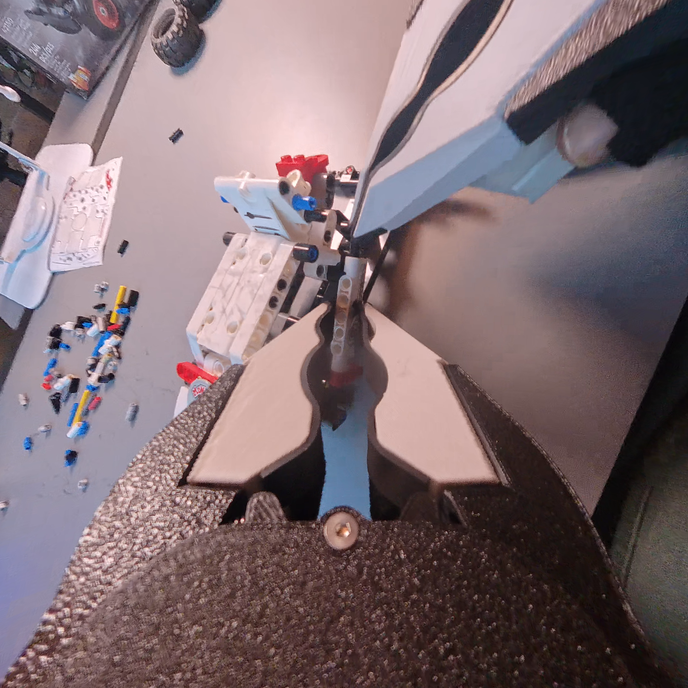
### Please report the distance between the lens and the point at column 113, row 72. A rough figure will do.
Around 41cm.

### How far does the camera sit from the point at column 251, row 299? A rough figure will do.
Around 13cm.

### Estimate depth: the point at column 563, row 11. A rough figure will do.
Around 6cm.

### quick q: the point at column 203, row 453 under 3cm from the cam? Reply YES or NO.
NO.

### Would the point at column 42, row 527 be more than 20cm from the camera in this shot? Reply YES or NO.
YES.

